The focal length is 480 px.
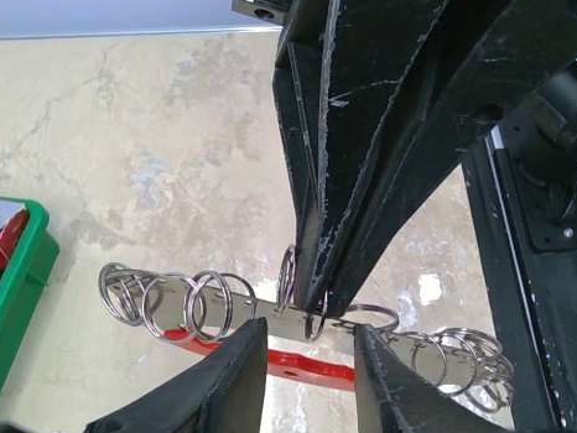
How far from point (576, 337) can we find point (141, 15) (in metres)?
0.660

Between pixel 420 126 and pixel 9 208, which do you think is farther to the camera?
pixel 9 208

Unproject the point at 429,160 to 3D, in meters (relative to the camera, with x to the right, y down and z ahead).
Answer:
(0.033, -0.013, 0.112)

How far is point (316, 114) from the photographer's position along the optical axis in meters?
0.137

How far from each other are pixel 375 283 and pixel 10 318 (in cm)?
32.6

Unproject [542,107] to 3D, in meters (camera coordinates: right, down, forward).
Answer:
(0.222, -0.096, 0.407)

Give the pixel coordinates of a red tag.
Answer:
(303,366)

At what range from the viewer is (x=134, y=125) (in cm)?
58.2

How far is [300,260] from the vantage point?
5.73 inches

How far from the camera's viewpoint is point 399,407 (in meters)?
0.079

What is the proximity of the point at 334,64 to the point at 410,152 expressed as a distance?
0.028 meters

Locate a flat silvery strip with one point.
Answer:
(254, 311)

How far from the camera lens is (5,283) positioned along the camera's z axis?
41.8cm

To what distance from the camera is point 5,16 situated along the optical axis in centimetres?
70.4

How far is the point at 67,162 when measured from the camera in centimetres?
56.2

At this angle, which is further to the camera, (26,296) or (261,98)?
(261,98)

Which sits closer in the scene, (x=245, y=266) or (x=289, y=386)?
(x=289, y=386)

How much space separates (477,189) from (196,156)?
1.015ft

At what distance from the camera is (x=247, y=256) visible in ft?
1.589
